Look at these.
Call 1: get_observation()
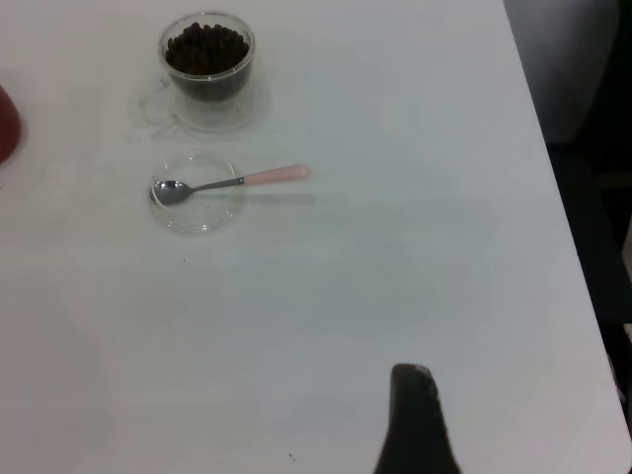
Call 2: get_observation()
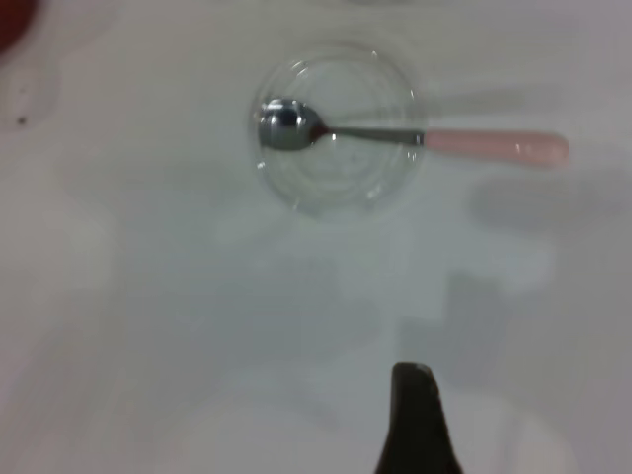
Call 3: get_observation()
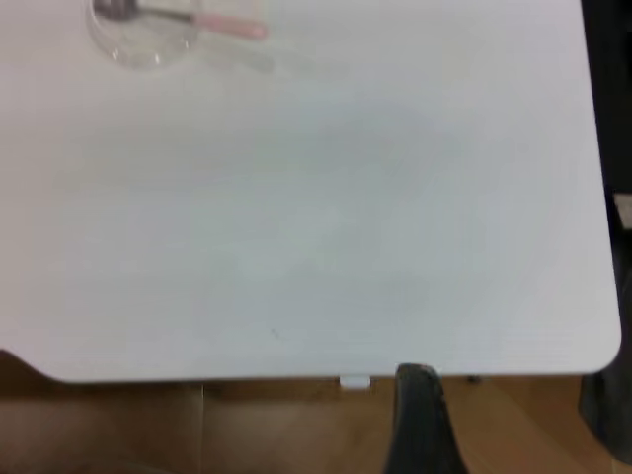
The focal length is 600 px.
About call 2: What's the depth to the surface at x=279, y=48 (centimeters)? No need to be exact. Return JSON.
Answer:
{"answer_cm": 31}
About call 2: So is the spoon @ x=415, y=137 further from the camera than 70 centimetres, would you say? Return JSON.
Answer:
{"answer": false}
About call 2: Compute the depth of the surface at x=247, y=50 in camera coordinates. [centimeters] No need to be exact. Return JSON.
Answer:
{"answer_cm": 32}
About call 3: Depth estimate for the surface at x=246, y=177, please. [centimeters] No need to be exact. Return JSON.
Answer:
{"answer_cm": 44}
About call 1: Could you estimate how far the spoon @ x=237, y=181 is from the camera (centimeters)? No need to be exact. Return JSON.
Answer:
{"answer_cm": 55}
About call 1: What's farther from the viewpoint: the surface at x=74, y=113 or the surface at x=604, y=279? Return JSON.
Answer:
{"answer": "surface at x=604, y=279"}
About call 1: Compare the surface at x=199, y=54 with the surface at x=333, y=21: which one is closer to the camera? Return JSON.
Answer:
{"answer": "surface at x=199, y=54"}
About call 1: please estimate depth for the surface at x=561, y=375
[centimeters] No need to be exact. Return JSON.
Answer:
{"answer_cm": 46}
